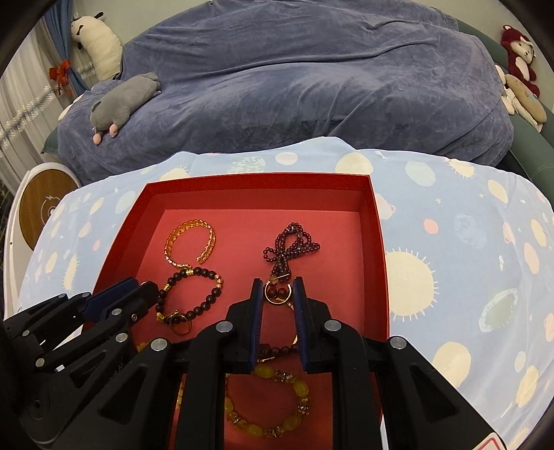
- I need to know: is the surface at 412,227 over 26 cm from the camera? (yes/no)
- no
- I need to know: is the surface at 343,217 over 35 cm from the camera? (yes/no)
- no
- I need to know: is the surface at 432,296 over 30 cm from the camera? (yes/no)
- no
- I need to know: is the surface at 284,275 over 40 cm from the camera? (yes/no)
- no
- I need to know: is the surface at 108,203 over 14 cm from the camera? (yes/no)
- yes
